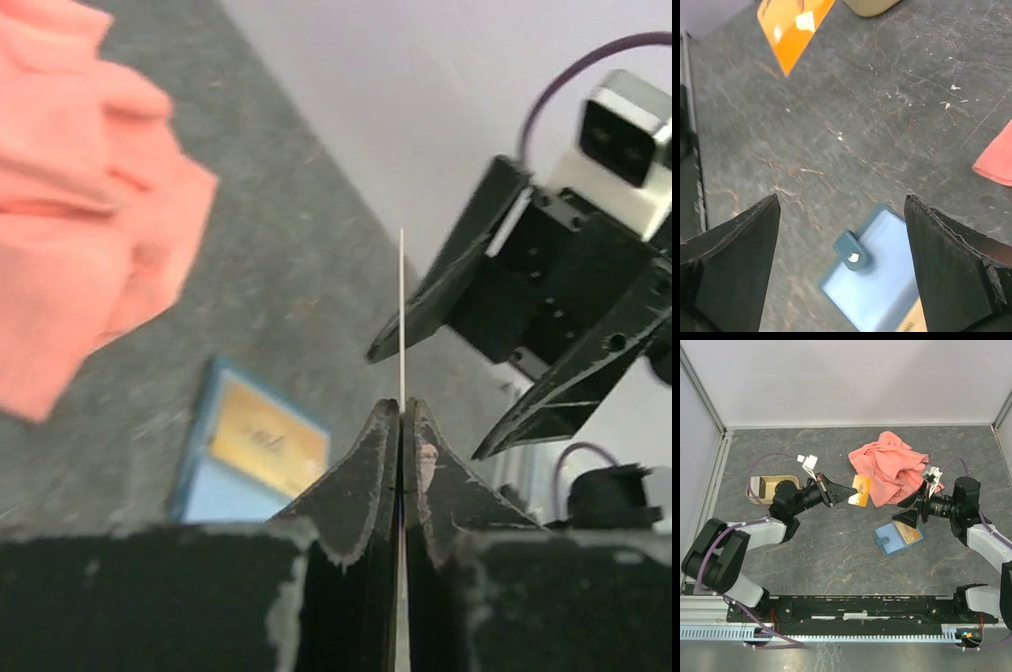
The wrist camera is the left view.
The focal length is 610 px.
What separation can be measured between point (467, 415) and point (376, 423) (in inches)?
21.65

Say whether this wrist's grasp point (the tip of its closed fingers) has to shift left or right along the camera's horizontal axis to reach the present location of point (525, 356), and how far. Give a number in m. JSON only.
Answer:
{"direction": "right", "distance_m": 0.086}

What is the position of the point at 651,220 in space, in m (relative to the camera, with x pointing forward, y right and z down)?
(0.279, 0.154, -0.057)

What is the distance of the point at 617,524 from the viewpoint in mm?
455

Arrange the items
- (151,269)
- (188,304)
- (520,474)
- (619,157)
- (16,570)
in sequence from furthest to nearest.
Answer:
(520,474) → (188,304) → (151,269) → (619,157) → (16,570)

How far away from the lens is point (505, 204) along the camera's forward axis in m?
0.294

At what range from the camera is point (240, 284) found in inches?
18.49

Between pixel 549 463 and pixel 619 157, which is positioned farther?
pixel 549 463

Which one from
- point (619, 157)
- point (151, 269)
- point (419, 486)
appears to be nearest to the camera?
point (419, 486)

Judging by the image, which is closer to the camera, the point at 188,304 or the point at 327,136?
the point at 188,304

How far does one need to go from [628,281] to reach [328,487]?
0.240 metres

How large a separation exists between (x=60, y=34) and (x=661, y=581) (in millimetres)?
429

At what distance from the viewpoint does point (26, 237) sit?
29.9 centimetres

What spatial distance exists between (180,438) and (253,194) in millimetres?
266

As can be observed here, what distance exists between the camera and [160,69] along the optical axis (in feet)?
1.764

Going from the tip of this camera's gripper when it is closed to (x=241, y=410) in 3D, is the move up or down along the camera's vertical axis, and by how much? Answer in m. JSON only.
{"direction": "down", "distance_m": 0.028}

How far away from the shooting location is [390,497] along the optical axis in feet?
0.288

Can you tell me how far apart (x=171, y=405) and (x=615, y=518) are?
0.348 metres

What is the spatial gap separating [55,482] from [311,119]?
0.564 meters

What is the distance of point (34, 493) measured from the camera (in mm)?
286

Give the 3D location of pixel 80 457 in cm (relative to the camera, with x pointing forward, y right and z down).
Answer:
(31.0, -12.3, 5.9)

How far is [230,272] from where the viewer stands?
0.470 meters

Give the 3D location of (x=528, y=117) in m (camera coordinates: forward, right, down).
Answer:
(0.649, 0.213, -0.243)

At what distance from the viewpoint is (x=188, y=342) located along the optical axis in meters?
0.400

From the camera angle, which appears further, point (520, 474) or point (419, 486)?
point (520, 474)

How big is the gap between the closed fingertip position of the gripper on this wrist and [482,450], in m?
0.128

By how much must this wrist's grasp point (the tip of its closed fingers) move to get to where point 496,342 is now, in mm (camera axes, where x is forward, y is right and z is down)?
(179, 72, -16)
